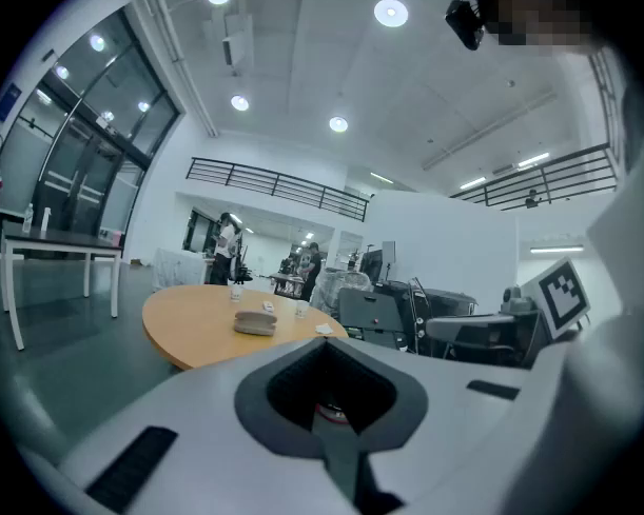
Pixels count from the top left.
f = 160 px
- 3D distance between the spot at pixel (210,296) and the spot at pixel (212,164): 17.2 feet
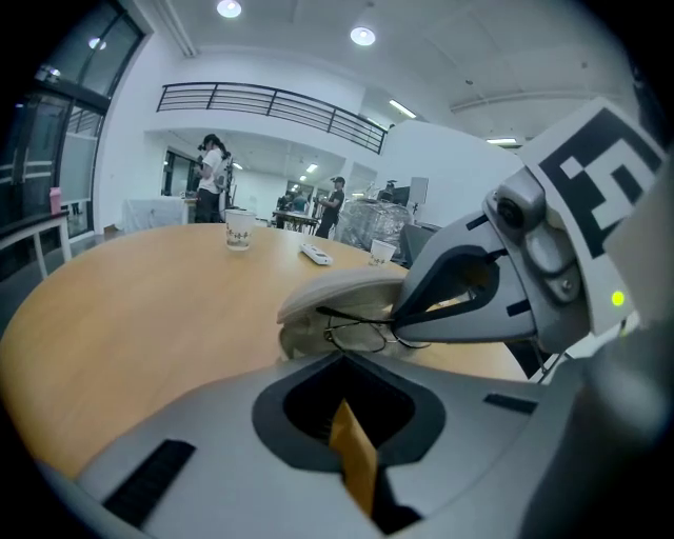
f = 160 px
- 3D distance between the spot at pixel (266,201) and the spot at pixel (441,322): 18.7 feet
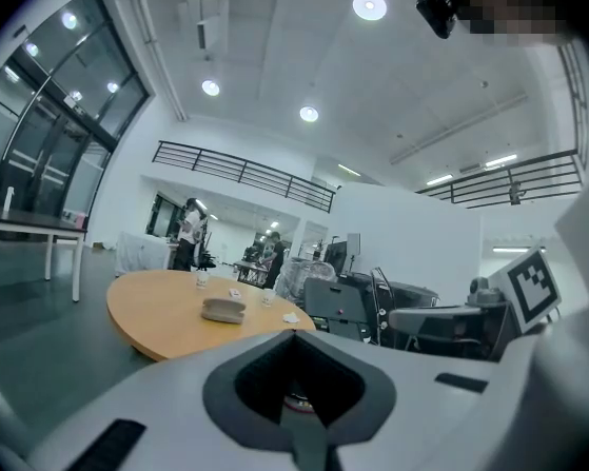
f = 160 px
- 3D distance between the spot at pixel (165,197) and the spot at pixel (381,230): 22.1 feet
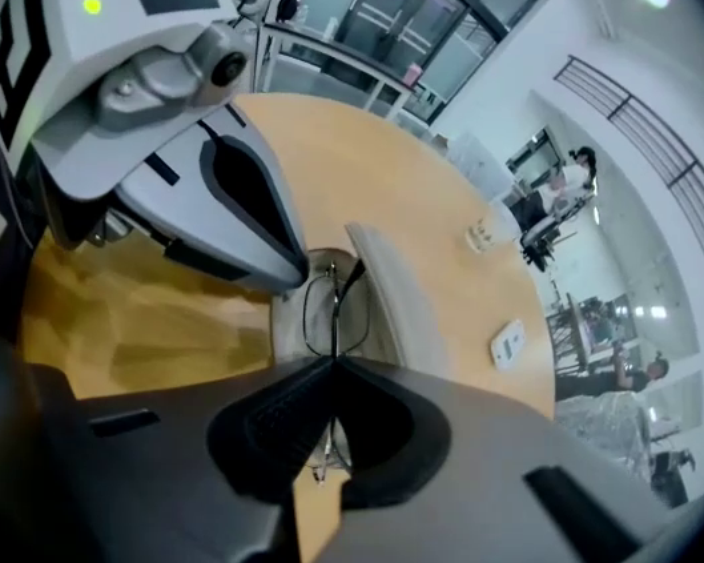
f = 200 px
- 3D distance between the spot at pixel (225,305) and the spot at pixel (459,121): 16.2 feet
